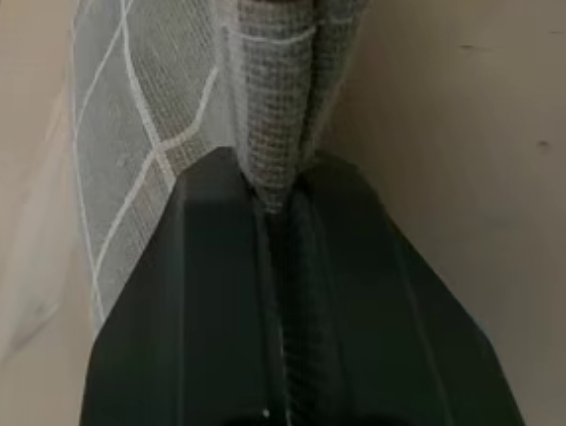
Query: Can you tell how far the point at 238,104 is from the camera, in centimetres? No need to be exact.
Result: about 8 centimetres
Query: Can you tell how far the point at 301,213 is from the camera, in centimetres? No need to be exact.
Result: about 8 centimetres
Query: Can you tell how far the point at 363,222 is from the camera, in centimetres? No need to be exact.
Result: about 8 centimetres
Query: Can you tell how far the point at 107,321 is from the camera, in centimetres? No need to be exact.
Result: about 7 centimetres
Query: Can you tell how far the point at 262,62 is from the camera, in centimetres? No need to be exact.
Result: about 7 centimetres
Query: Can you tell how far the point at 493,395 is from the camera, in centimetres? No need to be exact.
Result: about 7 centimetres
